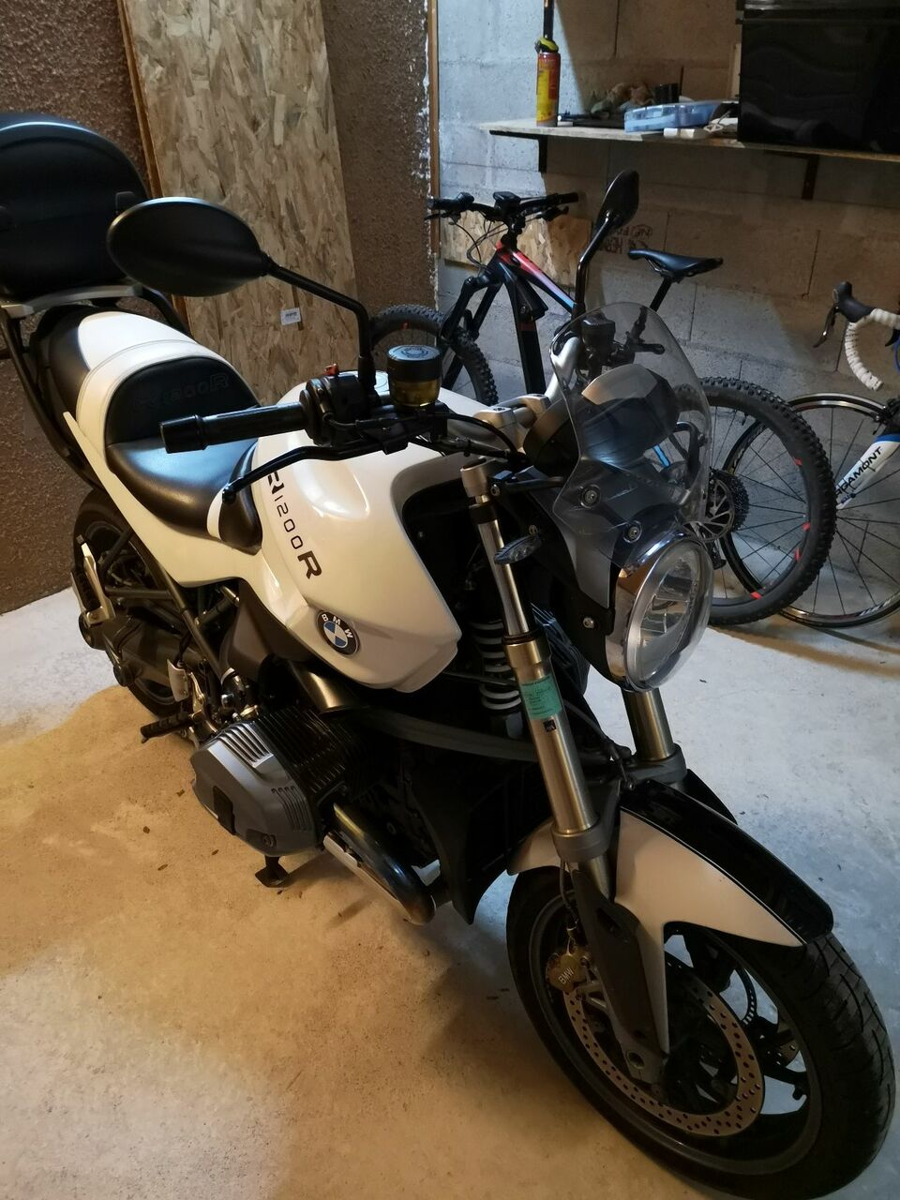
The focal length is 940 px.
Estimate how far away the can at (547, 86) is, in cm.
280.9
